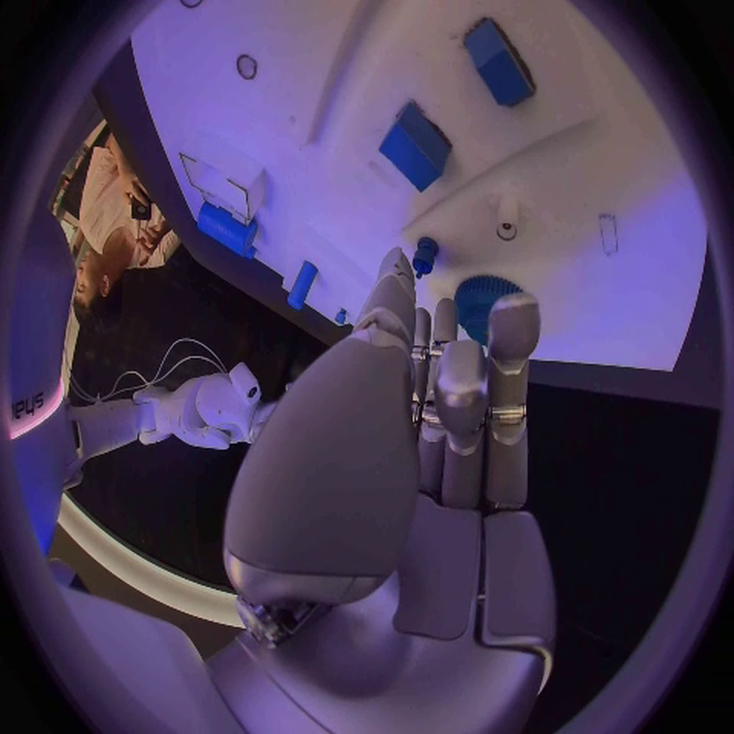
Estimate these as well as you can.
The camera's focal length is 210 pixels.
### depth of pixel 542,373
It's roughly 189mm from the lens.

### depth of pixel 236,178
It's roughly 103mm from the lens.

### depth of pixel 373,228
It's roughly 124mm from the lens.

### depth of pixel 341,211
It's roughly 127mm from the lens.

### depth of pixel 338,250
It's roughly 167mm from the lens.

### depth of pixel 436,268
It's roughly 137mm from the lens.

